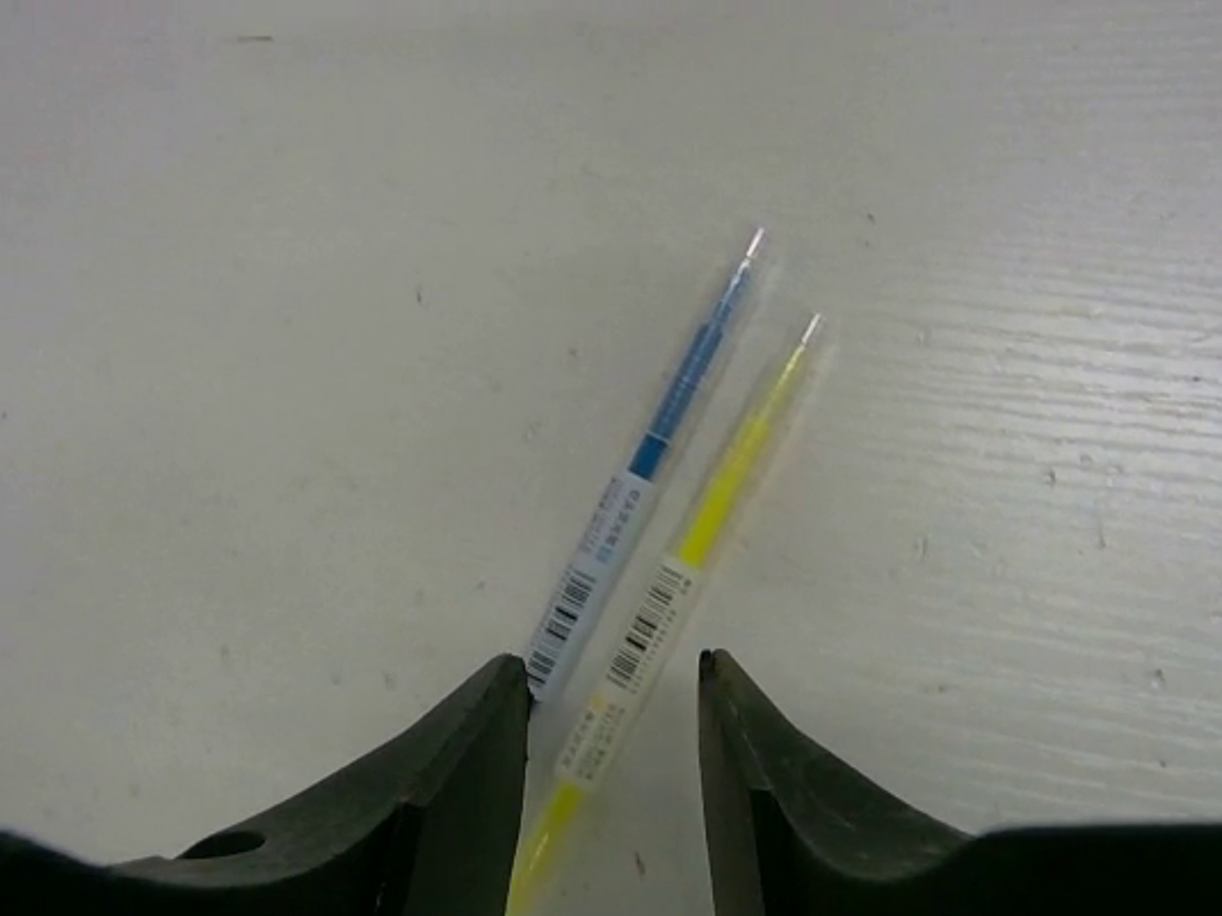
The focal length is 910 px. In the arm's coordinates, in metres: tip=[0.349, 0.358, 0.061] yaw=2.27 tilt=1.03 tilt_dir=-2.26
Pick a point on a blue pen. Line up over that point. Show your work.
Blue pen: pixel (626, 503)
Going straight down, the gripper lands at: (654, 671)
Error right in the image ~ -0.005 m
Error up in the image ~ 0.033 m
Image right, in the arm's axes = (cos(yaw), sin(yaw)) = (cos(2.27), sin(2.27)) = (-0.644, 0.765)
Image up, in the arm's axes = (-sin(yaw), cos(yaw)) = (-0.765, -0.644)
Move = error right * image right + error up * image up = -0.005 * (-0.644, 0.765) + 0.033 * (-0.765, -0.644) = (-0.022, -0.025) m
Goal = tip + move = (0.349, 0.358) + (-0.022, -0.025) = (0.327, 0.333) m
Length of the move = sqrt((-0.022)**2 + (-0.025)**2) = 0.033 m
Lined up before the move (within 0.02 m)? 0.033 >= 0.02, so no
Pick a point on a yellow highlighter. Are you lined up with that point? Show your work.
Yellow highlighter: pixel (656, 622)
Going straight down, the gripper lands at: (654, 671)
Error right in the image ~ 0.001 m
Error up in the image ~ 0.009 m
Image right, in the arm's axes = (cos(yaw), sin(yaw)) = (cos(2.27), sin(2.27)) = (-0.644, 0.765)
Image up, in the arm's axes = (-sin(yaw), cos(yaw)) = (-0.765, -0.644)
Move = error right * image right + error up * image up = 0.001 * (-0.644, 0.765) + 0.009 * (-0.765, -0.644) = (-0.008, -0.005) m
Goal = tip + move = (0.349, 0.358) + (-0.008, -0.005) = (0.341, 0.353) m
Length of the move = sqrt((-0.008)**2 + (-0.005)**2) = 0.009 m
Lined up (within 0.02 m)? 0.009 < 0.02, so yes
